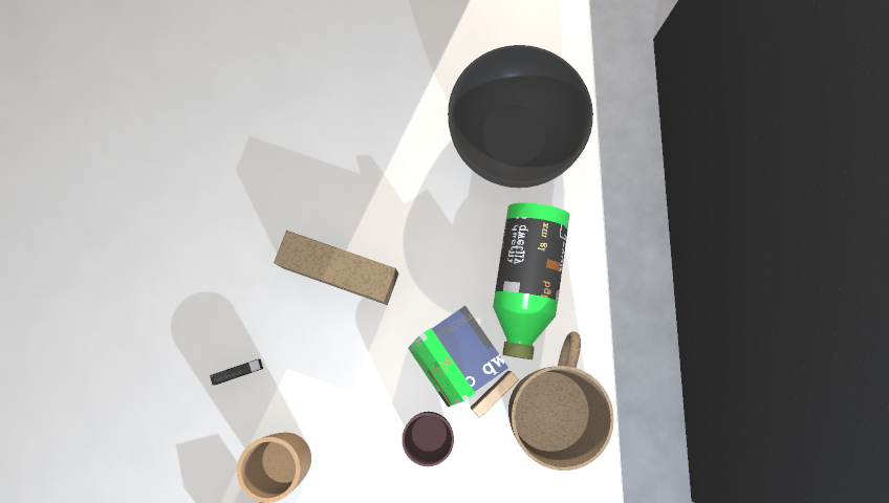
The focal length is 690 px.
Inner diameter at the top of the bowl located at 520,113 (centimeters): 14
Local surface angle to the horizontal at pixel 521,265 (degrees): 22
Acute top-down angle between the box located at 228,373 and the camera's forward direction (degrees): 72
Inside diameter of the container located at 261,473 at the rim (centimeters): 5
